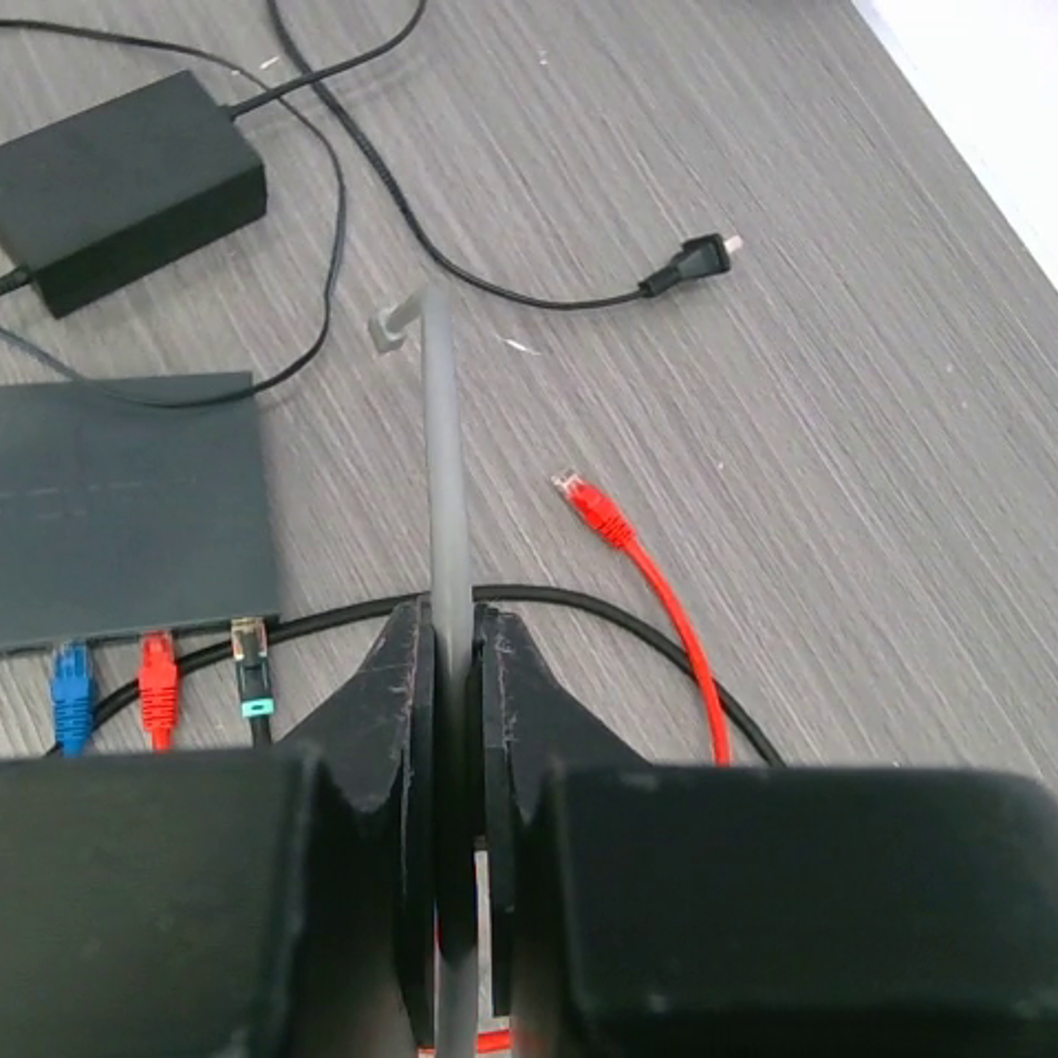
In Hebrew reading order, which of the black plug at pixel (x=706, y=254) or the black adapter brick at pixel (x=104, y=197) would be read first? the black plug
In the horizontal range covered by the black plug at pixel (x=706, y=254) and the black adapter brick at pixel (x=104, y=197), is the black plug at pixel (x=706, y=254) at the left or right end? right
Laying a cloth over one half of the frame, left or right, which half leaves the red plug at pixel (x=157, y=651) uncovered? right
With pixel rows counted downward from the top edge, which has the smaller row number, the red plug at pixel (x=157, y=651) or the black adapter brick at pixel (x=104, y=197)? the black adapter brick
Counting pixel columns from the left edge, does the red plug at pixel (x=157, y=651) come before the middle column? yes
